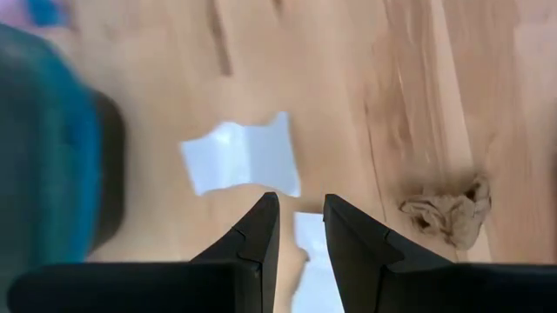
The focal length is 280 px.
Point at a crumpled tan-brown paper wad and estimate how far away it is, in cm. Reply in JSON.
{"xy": [448, 209], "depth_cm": 21.3}
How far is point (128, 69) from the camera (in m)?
0.25
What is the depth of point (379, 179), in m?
0.24
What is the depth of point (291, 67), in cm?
24.0
